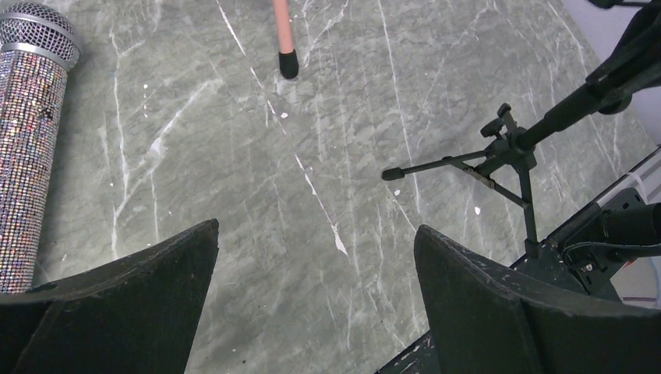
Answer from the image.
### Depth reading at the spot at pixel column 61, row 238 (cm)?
roughly 24.8 centimetres

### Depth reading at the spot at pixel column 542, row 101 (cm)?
roughly 49.3 centimetres

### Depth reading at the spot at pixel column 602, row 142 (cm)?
roughly 51.6 centimetres

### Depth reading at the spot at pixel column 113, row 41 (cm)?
roughly 30.3 centimetres

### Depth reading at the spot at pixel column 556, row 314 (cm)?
roughly 5.6 centimetres

